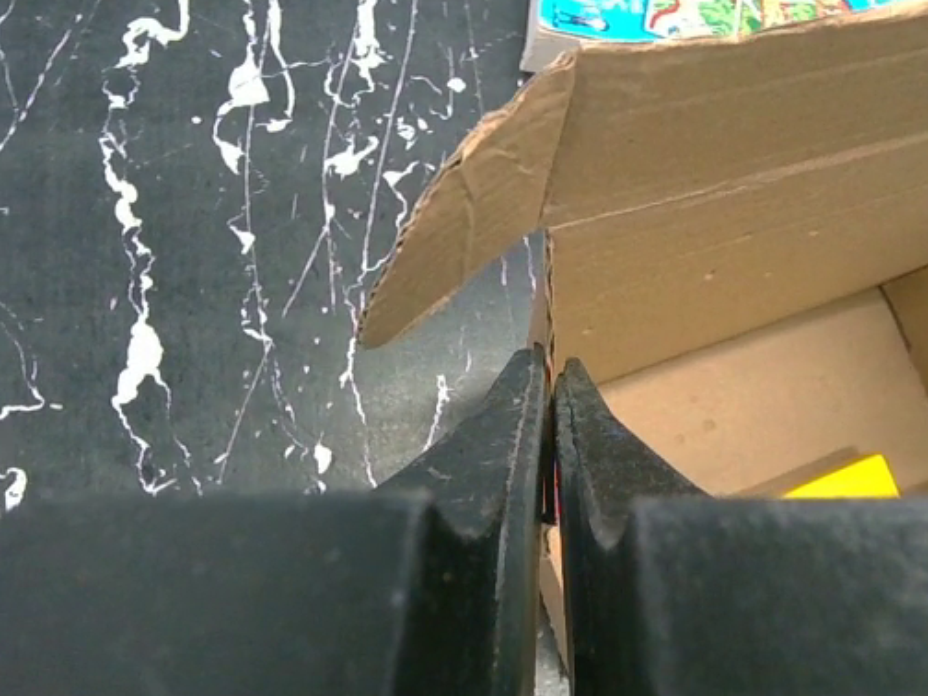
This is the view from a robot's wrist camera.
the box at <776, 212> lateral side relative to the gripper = right
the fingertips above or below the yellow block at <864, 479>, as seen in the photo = above
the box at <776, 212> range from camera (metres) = 0.163
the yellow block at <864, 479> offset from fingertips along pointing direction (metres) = 0.032
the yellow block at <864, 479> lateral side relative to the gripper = right
